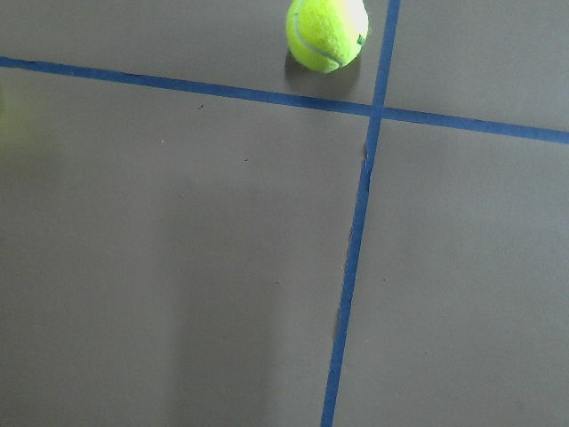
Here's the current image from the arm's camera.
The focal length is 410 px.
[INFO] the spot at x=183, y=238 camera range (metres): 0.38
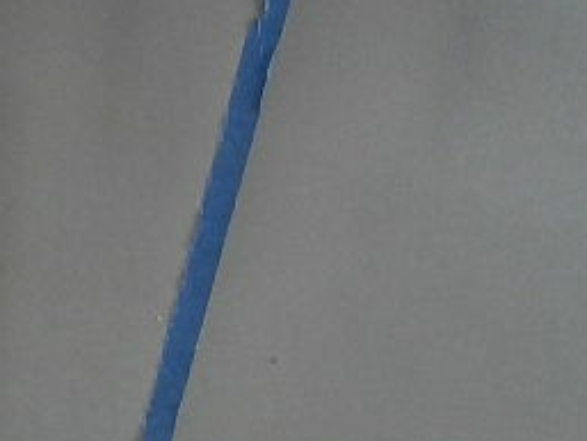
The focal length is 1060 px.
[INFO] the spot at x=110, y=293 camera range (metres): 0.33
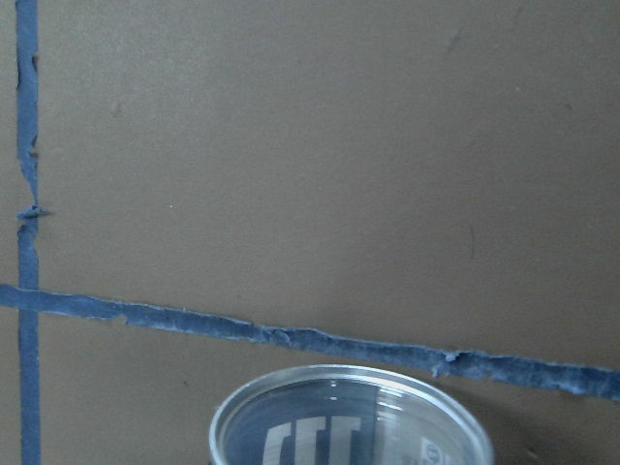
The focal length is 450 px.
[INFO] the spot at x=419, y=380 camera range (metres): 0.16
